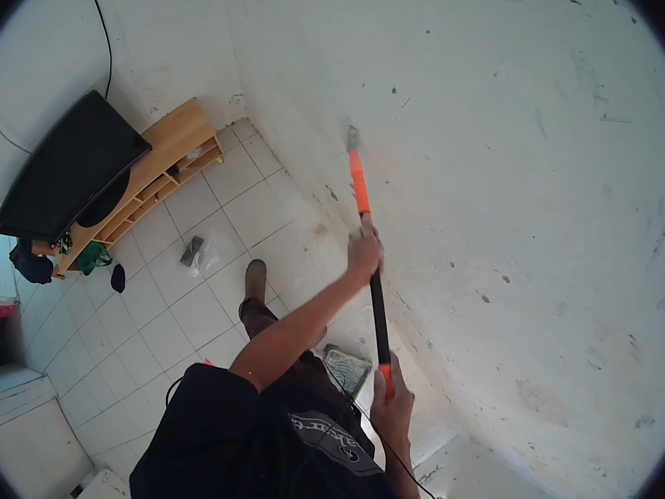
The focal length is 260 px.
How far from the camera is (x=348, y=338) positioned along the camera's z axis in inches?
53.82

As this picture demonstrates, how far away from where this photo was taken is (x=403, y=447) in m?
0.315

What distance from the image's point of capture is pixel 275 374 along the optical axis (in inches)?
15.39

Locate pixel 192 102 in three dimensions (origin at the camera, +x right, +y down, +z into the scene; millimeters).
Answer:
(-712, -756, 1004)

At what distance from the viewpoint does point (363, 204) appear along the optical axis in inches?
20.80

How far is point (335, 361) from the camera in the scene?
132.3 cm

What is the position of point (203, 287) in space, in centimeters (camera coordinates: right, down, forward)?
(-71.3, 20.9, 127.8)

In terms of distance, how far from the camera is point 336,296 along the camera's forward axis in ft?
1.432

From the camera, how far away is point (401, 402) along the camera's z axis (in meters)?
0.348

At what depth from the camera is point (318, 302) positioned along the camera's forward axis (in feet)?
1.401

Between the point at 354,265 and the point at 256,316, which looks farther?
the point at 256,316

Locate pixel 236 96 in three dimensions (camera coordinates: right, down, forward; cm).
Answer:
(-55.2, -88.8, 121.6)

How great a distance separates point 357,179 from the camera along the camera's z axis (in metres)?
0.545

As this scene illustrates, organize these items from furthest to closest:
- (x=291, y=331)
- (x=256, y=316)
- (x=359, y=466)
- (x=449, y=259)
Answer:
1. (x=256, y=316)
2. (x=449, y=259)
3. (x=291, y=331)
4. (x=359, y=466)

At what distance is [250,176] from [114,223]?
0.853 meters

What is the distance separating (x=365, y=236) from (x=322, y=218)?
98.0 centimetres

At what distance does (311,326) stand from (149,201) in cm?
126.1

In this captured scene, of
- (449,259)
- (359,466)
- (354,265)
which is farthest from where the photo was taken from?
(449,259)

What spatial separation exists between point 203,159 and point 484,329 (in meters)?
1.413

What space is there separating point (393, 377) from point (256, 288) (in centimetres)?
100.8

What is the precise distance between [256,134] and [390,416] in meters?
1.554

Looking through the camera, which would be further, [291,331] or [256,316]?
[256,316]
